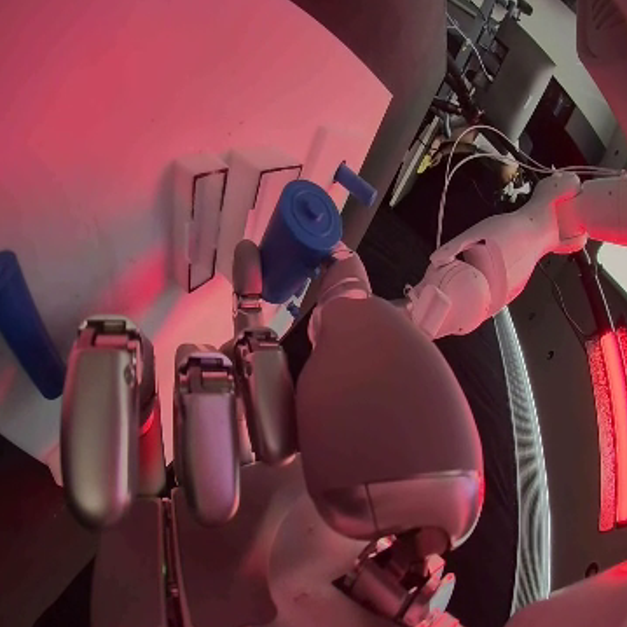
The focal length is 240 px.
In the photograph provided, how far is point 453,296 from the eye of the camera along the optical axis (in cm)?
28.2

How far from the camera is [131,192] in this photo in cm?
6.6

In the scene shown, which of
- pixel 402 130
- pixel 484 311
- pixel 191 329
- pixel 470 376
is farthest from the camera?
pixel 470 376

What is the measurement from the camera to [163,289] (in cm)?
10.8

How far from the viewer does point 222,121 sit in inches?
3.31

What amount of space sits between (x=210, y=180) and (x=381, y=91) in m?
0.223

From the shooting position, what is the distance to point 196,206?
3.35 inches

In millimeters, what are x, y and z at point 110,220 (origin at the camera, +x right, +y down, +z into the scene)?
(-73, -28, 63)

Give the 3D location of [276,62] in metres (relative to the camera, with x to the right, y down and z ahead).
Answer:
(-0.015, -0.096, 0.087)

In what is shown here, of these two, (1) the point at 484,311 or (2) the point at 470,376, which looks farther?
(2) the point at 470,376

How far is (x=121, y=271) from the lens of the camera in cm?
7.8

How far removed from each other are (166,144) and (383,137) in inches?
12.96

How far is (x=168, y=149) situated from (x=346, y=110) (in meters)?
0.154

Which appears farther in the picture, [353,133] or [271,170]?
[353,133]

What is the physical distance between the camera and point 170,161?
74mm

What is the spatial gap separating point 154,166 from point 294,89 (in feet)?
0.273

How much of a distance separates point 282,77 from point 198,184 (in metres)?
0.065

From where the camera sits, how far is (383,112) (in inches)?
9.54

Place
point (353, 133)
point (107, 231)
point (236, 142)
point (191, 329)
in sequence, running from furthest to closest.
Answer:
point (353, 133)
point (191, 329)
point (236, 142)
point (107, 231)

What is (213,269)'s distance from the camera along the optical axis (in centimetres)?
12.1

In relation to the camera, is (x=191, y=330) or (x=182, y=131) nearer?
(x=182, y=131)

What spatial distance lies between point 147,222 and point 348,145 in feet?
0.633

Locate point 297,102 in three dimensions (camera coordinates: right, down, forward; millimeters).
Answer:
(-7, -98, 116)
